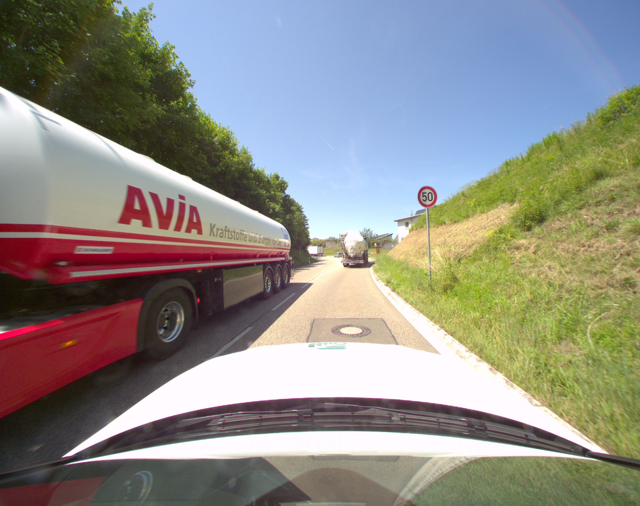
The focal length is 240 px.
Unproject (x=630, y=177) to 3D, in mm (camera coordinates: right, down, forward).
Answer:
(6436, -1534, 5028)

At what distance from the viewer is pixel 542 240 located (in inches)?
204

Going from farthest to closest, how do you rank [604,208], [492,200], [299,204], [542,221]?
[299,204]
[492,200]
[542,221]
[604,208]

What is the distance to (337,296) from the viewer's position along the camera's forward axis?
843 cm

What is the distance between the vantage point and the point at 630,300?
2685mm

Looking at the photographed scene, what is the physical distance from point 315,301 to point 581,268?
19.3 feet

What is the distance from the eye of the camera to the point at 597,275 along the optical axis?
3402 millimetres

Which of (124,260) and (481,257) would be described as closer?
(124,260)

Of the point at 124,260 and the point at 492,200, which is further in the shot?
the point at 492,200

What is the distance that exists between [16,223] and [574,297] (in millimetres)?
6870

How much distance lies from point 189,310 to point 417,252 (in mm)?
14513

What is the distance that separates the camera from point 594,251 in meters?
3.86

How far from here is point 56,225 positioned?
266 centimetres

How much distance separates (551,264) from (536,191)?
17.6 feet

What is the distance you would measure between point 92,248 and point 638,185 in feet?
29.6

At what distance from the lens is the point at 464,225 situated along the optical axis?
41.1 feet

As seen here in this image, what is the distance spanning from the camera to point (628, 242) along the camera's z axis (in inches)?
140

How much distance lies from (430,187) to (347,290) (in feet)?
17.0

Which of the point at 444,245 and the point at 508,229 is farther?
the point at 444,245

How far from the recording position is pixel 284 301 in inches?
305

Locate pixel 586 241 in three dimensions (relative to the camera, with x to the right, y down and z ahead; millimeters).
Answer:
(4649, -174, 4243)

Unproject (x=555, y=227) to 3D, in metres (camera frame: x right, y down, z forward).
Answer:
(5.25, -0.54, 5.45)

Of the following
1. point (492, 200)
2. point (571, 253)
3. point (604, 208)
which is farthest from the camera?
point (492, 200)
